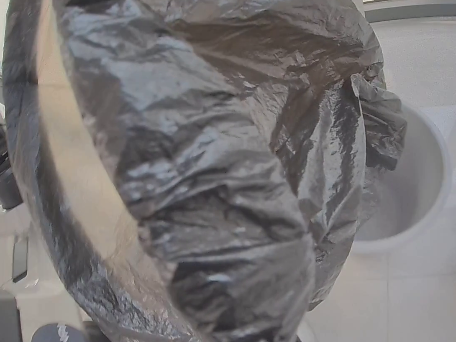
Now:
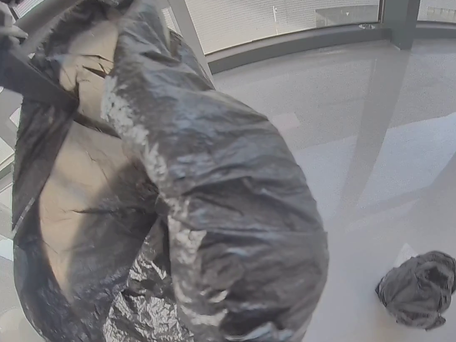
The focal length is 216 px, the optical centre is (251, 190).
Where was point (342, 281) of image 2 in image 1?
[450, 229]
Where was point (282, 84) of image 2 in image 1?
[405, 48]
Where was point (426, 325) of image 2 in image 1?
out of view
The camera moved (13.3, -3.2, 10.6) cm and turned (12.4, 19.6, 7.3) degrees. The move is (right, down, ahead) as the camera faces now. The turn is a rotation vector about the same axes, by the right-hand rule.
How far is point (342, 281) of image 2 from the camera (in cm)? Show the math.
In image 1: (450, 229)
Lens distortion: too large to triangulate
Depth ≈ 33.5 cm
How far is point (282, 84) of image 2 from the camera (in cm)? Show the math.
In image 1: (405, 48)
Lens distortion: too large to triangulate
Depth ≈ 67.0 cm
